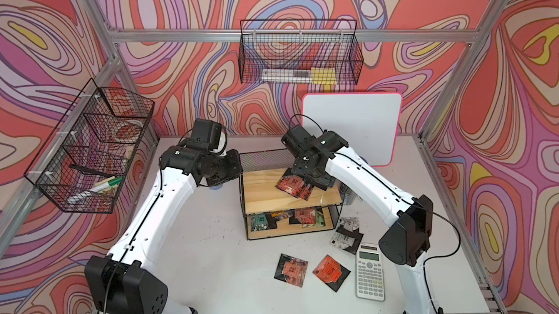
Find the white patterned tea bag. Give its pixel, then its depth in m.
(347, 235), 0.922 m
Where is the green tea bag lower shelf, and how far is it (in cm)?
(259, 221), 94.6 cm
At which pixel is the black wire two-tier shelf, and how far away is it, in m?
(269, 209), 0.822 m
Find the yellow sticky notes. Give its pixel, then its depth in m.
(318, 73), 0.924 m
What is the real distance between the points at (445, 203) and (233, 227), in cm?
77.6
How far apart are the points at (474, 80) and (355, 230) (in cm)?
65.8
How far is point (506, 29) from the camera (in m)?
0.826
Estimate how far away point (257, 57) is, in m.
0.997
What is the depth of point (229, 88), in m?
1.088
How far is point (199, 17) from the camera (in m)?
0.889
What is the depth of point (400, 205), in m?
0.527
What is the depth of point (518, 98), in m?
0.777
